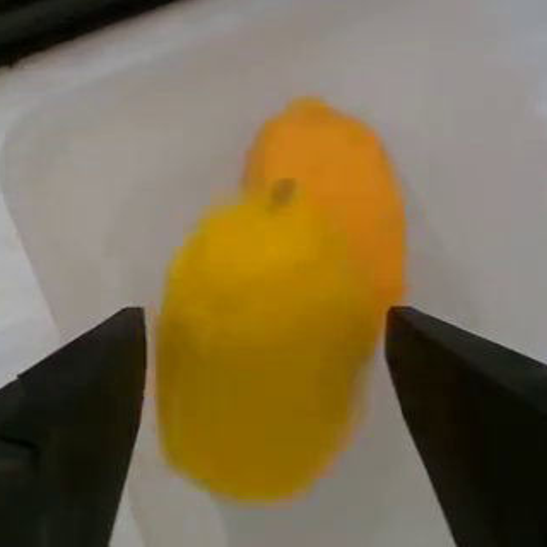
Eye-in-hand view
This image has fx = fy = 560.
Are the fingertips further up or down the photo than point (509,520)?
The fingertips are further up in the photo.
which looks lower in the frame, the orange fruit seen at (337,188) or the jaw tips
In the frame, the jaw tips appear lower than the orange fruit seen at (337,188).
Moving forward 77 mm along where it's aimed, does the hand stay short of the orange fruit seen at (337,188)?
nope
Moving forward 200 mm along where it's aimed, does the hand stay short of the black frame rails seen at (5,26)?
nope
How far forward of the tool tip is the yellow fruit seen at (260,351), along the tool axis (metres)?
Looks like 0.006 m.
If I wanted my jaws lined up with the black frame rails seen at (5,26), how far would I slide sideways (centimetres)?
My estimate is 8.6 cm to the left.
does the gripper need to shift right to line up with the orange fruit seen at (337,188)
yep
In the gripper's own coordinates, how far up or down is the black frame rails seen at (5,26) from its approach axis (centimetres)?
The gripper should go 6.2 cm up.
